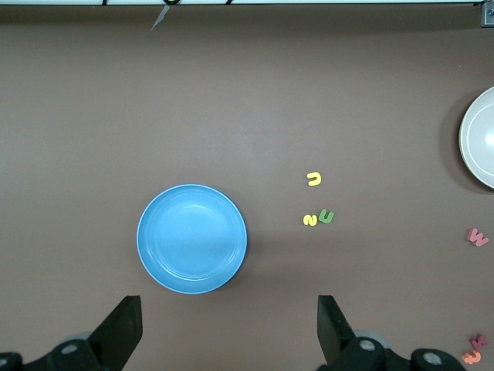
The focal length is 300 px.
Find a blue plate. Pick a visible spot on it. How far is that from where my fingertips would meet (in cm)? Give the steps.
Where the fingertips would meet: pixel (230, 302), depth ≈ 16.4 cm
Blue plate: pixel (191, 229), depth ≈ 55.6 cm
Ahead = object depth - fingertip depth = 55.6 - 16.4 = 39.2 cm
Right of the fingertips ≈ -9.8 cm
Down from the fingertips ≈ 1.4 cm
Straight-line distance = sqrt(ahead^2 + right^2 + down^2) = sqrt(39.2^2 + (-9.8)^2 + 1.4^2) = 40.4 cm
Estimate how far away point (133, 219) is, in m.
0.56
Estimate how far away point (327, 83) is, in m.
0.55
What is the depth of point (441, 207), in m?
0.56
